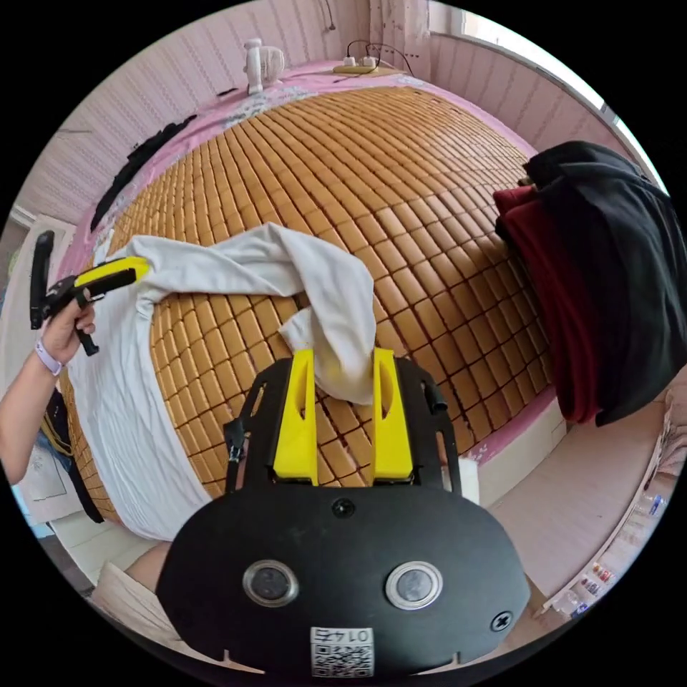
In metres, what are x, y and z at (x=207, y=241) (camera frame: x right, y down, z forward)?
(-0.204, -0.162, 0.231)

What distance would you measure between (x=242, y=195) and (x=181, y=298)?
0.611ft

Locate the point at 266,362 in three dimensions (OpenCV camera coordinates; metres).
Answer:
(-0.082, 0.012, 0.202)

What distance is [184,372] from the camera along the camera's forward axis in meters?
0.208

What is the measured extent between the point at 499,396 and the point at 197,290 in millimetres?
392

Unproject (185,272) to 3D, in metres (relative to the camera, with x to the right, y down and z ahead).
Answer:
(-0.228, -0.112, 0.222)

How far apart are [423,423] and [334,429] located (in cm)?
13.6

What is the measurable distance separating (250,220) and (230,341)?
174 mm

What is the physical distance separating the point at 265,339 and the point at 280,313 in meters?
0.032

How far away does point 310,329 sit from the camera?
192 mm

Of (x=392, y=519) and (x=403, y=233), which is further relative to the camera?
(x=403, y=233)

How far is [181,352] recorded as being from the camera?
0.211 metres

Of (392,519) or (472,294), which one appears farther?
(472,294)

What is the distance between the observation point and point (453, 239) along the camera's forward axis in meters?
0.204

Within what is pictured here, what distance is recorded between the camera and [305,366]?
0.329 feet

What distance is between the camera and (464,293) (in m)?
0.196

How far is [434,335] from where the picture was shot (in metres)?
0.194

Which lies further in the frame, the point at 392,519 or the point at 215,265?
the point at 215,265

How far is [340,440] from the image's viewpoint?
0.623ft

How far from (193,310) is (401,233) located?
11.01 inches

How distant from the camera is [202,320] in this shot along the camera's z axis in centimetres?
21.3
